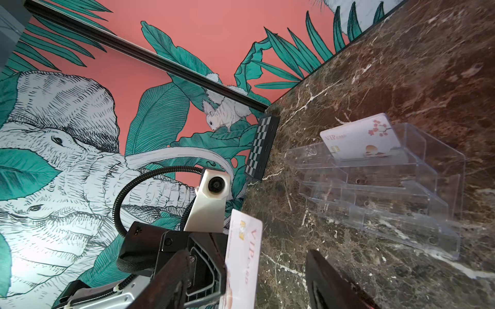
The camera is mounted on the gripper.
1. Before approaching the card at (361, 138), how far must I move horizontally and vertically to be lined up?
(a) left: 133 millimeters; up: 18 millimeters
(b) right: 133 millimeters; up: 18 millimeters
(b)
2. Along the gripper's forward direction, how far do the fingertips have left to the card at (361, 138)?
(a) 62 millimeters
(b) 31 millimeters
(c) 126 millimeters
(c)
